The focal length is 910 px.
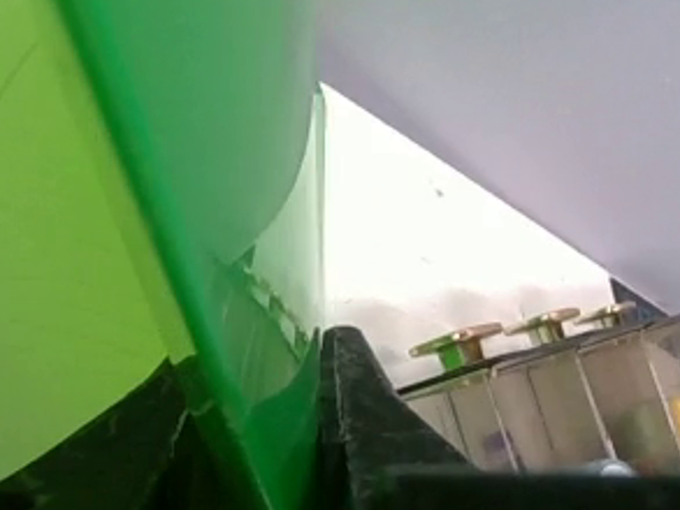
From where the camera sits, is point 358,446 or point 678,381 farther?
point 678,381

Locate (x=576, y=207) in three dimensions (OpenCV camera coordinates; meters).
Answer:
(0.138, -0.028, 0.536)

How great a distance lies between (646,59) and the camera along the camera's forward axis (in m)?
0.41

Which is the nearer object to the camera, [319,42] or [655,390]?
[319,42]

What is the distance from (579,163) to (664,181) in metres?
0.06

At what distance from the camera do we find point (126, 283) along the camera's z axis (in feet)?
0.86

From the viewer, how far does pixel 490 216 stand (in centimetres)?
48.8

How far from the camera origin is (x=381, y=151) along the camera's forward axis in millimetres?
422

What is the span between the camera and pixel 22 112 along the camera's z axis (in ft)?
0.83

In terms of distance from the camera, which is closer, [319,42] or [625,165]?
[319,42]

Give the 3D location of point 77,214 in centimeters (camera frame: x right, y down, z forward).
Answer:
(-7.5, -1.2, 25.7)

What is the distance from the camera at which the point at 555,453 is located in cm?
44.2

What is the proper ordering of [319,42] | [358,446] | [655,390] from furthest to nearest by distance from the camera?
1. [655,390]
2. [319,42]
3. [358,446]

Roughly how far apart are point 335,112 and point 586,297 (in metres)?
0.23

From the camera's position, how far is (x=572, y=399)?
0.48 meters

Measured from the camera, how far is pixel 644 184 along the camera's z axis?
520 millimetres

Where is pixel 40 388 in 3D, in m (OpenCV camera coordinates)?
(-0.076, 0.034, 0.228)

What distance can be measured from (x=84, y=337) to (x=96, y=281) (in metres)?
0.02

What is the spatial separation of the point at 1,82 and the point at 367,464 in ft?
0.67

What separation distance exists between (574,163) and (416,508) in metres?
0.48

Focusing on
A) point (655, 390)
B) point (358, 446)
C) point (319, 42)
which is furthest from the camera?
point (655, 390)

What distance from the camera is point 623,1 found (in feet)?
1.24

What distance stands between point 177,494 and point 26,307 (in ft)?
0.54
